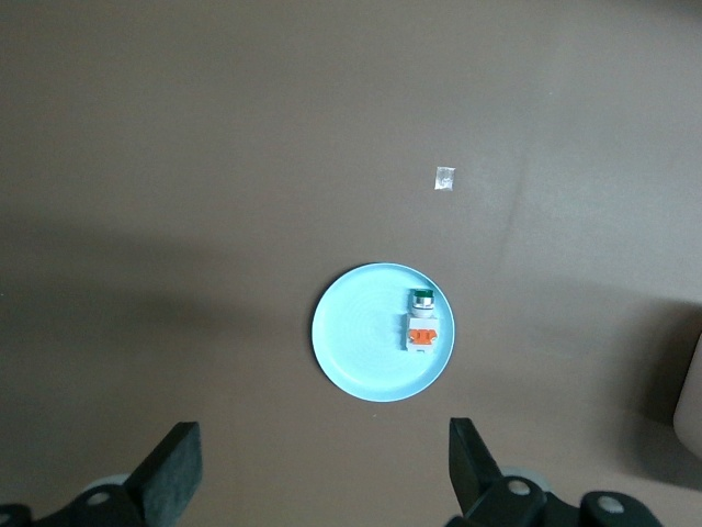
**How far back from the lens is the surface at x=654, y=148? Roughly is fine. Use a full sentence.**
The camera sees the surface at x=654, y=148 at a depth of 538 mm.

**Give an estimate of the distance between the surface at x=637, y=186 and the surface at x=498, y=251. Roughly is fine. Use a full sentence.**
The real-world distance between the surface at x=637, y=186 and the surface at x=498, y=251 is approximately 197 mm.

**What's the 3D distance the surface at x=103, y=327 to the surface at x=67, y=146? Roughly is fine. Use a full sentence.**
Going straight from the surface at x=103, y=327 to the surface at x=67, y=146 covers 237 mm.

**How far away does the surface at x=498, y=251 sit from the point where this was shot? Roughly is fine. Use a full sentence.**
The depth at the surface at x=498, y=251 is 553 mm.

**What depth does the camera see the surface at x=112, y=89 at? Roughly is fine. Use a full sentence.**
Looking through the camera, the surface at x=112, y=89 is about 526 mm away.

